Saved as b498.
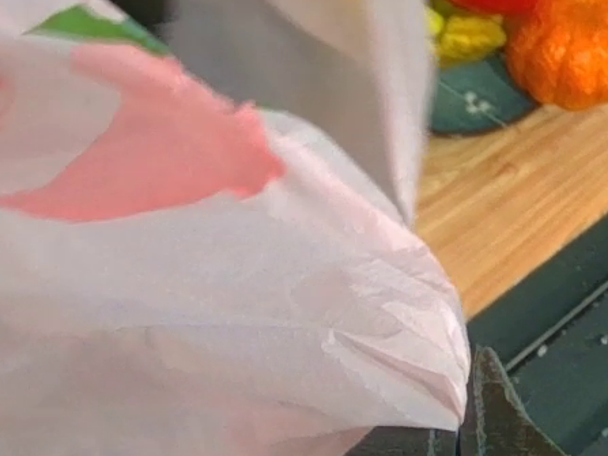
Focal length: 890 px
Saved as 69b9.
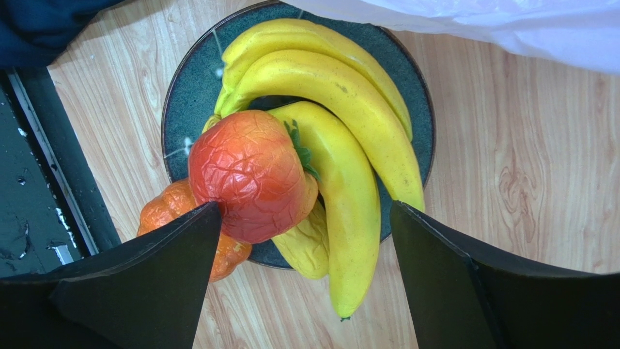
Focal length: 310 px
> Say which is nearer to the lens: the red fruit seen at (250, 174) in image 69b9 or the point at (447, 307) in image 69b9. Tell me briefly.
The point at (447, 307) in image 69b9 is nearer.
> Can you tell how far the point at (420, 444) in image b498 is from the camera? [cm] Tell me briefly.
10.1 cm, roughly.
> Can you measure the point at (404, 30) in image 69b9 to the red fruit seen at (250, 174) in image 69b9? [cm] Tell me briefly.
Looks like 17.9 cm.
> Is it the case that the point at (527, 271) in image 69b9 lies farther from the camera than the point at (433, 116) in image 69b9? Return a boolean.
False
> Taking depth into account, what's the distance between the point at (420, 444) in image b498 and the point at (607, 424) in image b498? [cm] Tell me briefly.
Looks like 43.2 cm.
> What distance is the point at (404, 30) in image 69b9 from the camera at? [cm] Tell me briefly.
The camera is 24.0 cm from the point at (404, 30) in image 69b9.
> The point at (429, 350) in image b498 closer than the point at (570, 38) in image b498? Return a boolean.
True
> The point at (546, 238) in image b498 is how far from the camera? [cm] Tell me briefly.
The camera is 51.3 cm from the point at (546, 238) in image b498.
